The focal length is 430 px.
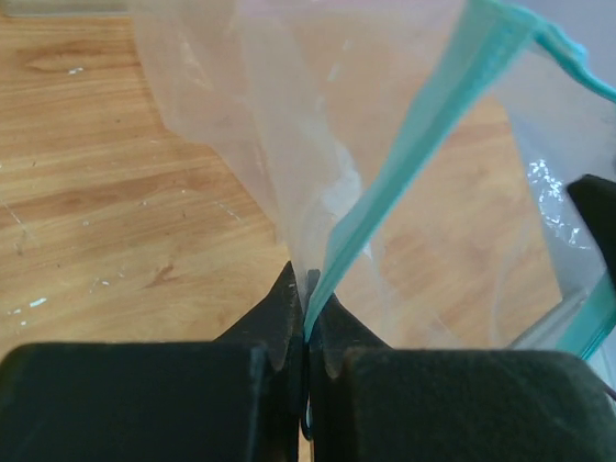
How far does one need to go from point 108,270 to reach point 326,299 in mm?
215

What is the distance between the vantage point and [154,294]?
11.41 inches

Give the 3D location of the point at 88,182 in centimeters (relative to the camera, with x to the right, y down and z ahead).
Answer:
(-14.3, -3.1, 27.6)

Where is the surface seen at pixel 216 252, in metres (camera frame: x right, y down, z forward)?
(-0.068, 0.016, 0.319)

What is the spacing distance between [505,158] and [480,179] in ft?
0.222

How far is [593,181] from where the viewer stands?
0.502 ft

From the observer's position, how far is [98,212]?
277 mm

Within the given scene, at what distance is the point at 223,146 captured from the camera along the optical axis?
334mm

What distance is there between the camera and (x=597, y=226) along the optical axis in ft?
0.514

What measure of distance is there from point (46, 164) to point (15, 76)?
5.7cm

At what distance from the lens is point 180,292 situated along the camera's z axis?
11.80 inches

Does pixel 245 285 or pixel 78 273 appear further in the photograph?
pixel 245 285

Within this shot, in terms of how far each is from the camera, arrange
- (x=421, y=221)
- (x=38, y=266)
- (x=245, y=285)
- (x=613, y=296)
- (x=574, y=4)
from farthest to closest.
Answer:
(x=574, y=4) → (x=421, y=221) → (x=245, y=285) → (x=38, y=266) → (x=613, y=296)

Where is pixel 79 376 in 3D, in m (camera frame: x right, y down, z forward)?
(-0.018, 0.011, 0.033)

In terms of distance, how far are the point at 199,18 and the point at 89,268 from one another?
0.196 m

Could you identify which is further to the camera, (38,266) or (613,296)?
(38,266)

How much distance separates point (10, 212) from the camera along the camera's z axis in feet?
0.821

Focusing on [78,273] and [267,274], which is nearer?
[78,273]

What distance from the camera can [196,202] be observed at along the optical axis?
1.036 ft

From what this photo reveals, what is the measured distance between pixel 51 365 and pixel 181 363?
0.40 inches

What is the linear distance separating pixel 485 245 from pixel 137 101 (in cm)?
41.2

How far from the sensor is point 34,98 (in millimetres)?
266

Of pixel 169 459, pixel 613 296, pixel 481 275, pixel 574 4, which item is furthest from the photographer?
pixel 574 4
